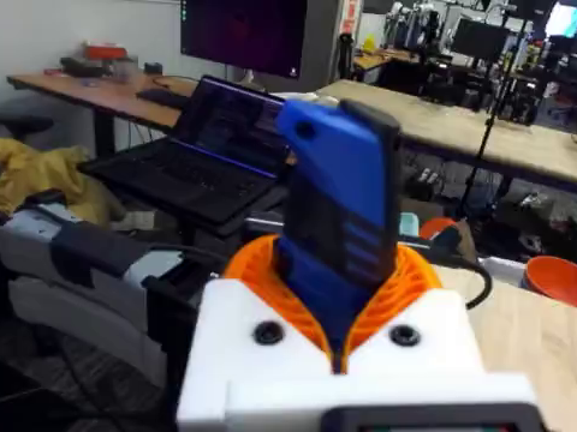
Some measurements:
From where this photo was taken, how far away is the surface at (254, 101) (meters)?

0.989 m.

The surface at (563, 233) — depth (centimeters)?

183.1 cm.

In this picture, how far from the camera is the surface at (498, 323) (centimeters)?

68.7 cm.

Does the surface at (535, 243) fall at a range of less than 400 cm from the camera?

Yes.

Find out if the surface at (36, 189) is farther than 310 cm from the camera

No.

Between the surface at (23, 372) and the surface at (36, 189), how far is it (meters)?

0.562 m.

